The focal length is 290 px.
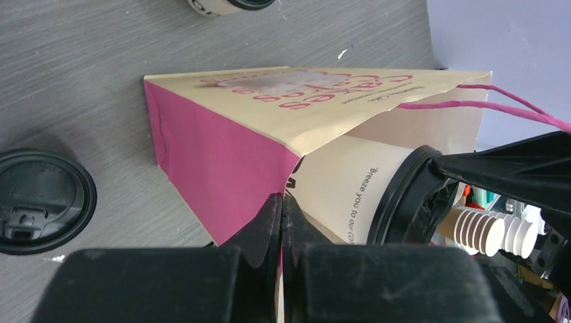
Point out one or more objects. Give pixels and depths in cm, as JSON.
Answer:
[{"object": "paper bag", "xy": [215, 148], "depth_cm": 19.1}]

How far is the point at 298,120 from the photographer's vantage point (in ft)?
0.486

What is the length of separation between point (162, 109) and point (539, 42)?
0.678 metres

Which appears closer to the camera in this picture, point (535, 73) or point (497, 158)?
point (497, 158)

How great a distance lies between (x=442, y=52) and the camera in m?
0.683

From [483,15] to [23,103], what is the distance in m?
0.767

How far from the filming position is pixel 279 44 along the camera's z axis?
43.3 centimetres

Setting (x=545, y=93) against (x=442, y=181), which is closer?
(x=442, y=181)

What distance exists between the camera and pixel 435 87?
191mm

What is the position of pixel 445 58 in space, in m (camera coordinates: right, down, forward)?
(0.381, -0.251, 0.687)

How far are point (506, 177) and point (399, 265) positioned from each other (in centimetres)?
15.0

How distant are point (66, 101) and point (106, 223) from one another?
0.469ft

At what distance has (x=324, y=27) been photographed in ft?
1.567

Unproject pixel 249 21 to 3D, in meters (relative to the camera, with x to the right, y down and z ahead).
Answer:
(-0.050, -0.196, 0.401)

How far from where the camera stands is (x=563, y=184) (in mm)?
131

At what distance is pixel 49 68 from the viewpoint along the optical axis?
0.944 feet

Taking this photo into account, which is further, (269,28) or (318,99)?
(269,28)

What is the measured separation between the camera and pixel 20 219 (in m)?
0.254
